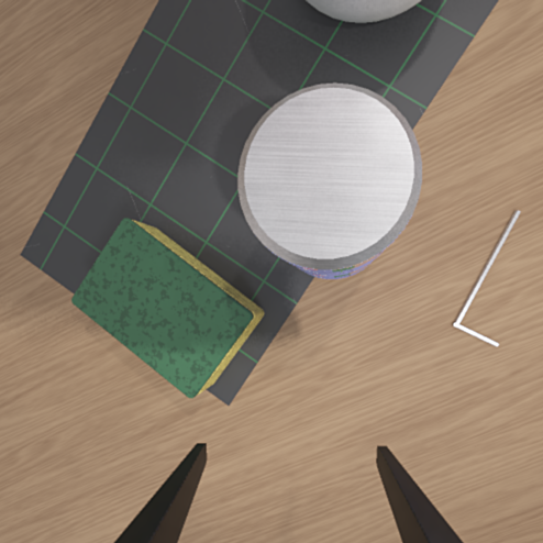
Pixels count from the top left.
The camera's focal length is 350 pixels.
Prompt: Tell me how much farther the gripper must advance to line up with the can at pixel (330, 178).
1. 0.8 cm
2. 4.7 cm
3. 1.4 cm
4. 2.6 cm
Response: 4. 2.6 cm

Prompt: Robot self-check: advance 30 cm in gripper direction; still short of the hex key at pixel (480, 280)?
1. Yes
2. No
Response: 2. No

Prompt: left or right for the hex key at pixel (480, 280)
1. left
2. right
Response: 2. right

